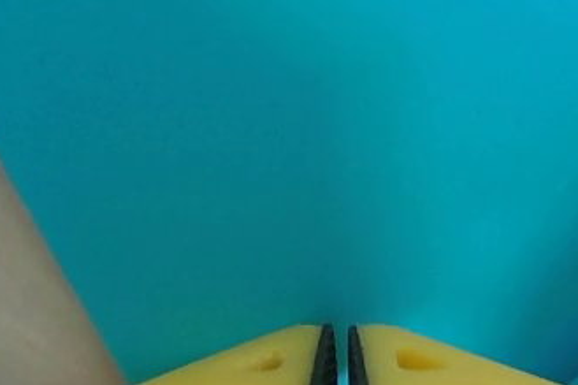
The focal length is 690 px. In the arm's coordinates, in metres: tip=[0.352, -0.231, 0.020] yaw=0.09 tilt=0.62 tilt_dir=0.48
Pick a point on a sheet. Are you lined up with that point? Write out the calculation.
Sheet: pixel (308, 62)
Where the gripper would land if lowered straight down: (331, 354)
Gap right in the picture ≈ -0.004 m
Gap up in the picture ≈ 0.041 m
Picture right, in the arm's axes = (cos(yaw), sin(yaw)) = (cos(0.09), sin(0.09)) = (0.996, 0.090)
Picture up, in the arm's axes = (-sin(yaw), cos(yaw)) = (-0.090, 0.996)
Move = gap right × picture right + gap up × picture up = -0.004 × (0.996, 0.090) + 0.041 × (-0.090, 0.996) = (-0.008, 0.040) m
Goal = tip + move = (0.352, -0.231) + (-0.008, 0.040) = (0.344, -0.191) m
Distance to move = √((-0.008)² + 0.040²) = 0.041 m
Lined up (within 0.02 m)? 0.041 ≥ 0.02, so no
